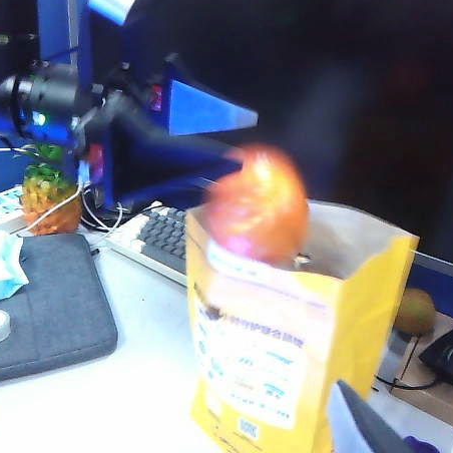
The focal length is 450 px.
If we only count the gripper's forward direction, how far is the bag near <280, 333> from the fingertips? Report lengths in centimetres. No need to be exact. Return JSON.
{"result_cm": 19}

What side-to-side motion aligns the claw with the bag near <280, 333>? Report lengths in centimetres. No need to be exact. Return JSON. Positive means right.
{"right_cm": 7}

